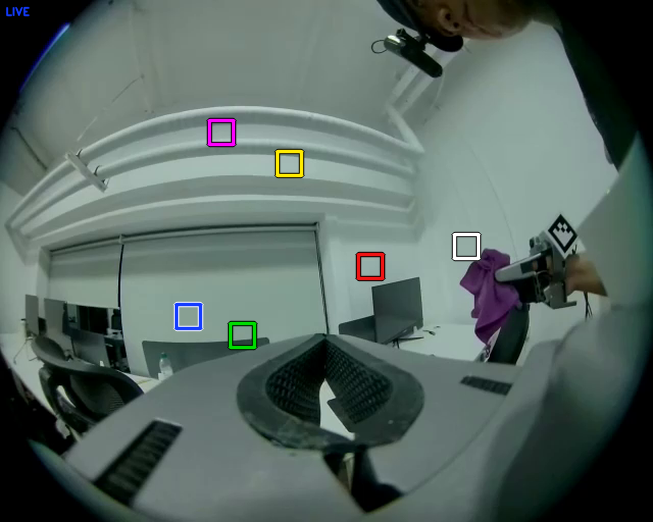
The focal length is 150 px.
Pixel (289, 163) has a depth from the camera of 39.0 inches.
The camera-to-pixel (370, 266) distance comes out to 46.4 inches.
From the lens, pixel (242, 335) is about 36.6 inches away.
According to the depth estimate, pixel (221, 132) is 37.4 inches from the camera.
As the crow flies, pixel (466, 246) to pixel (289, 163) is 62.2 inches.
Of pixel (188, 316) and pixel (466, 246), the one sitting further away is pixel (466, 246).
